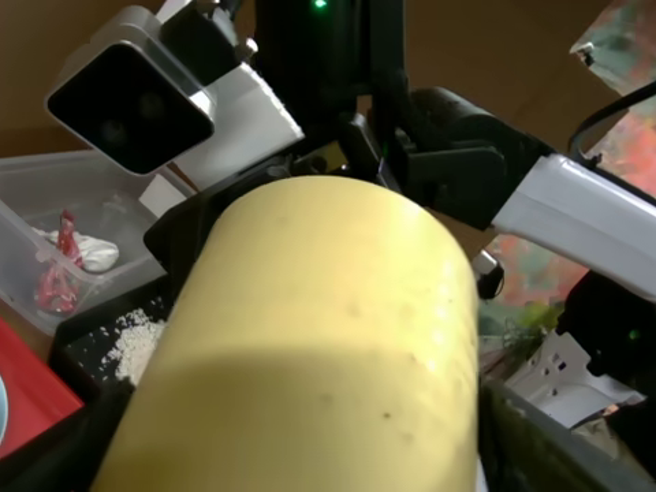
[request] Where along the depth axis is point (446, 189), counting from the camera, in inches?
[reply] about 9.0 inches
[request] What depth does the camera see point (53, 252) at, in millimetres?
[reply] about 420 millimetres
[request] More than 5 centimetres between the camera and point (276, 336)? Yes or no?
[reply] yes
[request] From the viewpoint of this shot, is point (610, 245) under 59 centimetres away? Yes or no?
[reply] yes
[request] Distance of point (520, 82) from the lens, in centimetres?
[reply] about 77.0 centimetres
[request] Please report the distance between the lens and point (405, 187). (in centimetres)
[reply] about 22.2 centimetres
